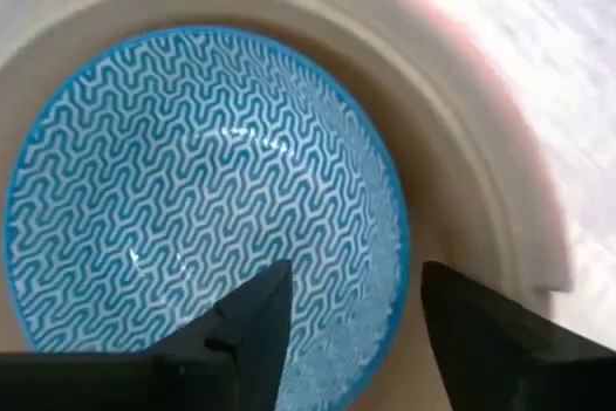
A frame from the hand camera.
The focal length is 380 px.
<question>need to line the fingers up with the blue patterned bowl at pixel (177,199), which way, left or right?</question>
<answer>Pretty sure it's left.</answer>
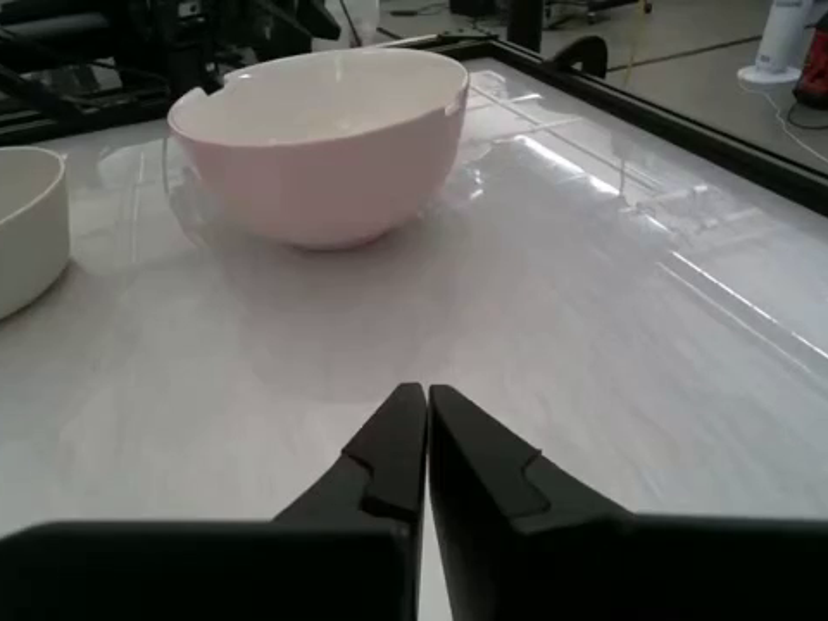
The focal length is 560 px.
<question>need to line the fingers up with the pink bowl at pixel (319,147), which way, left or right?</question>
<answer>Pretty sure it's left.</answer>
